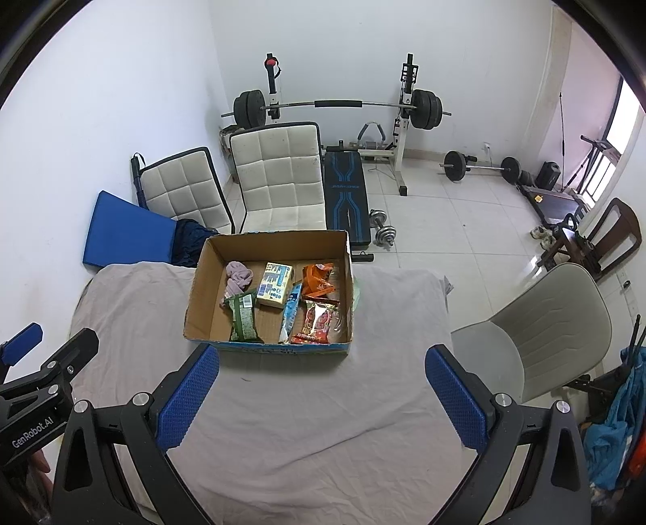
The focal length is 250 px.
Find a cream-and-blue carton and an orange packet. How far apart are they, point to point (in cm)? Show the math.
Cream-and-blue carton: at (275, 284), depth: about 53.2 cm
Orange packet: at (319, 278), depth: about 54.4 cm
Offset in the image plane: about 9.6 cm
Depth offset = 54.4 - 53.2 = 1.2 cm
Straight-line distance = sqrt(offset in the image plane^2 + depth offset^2) = sqrt(9.6^2 + 1.2^2) = 9.7 cm
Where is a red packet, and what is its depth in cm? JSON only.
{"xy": [319, 322], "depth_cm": 49.7}
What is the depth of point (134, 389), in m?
0.423
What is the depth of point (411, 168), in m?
1.967
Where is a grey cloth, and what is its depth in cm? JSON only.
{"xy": [323, 404], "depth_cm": 43.0}
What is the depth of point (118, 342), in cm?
48.5
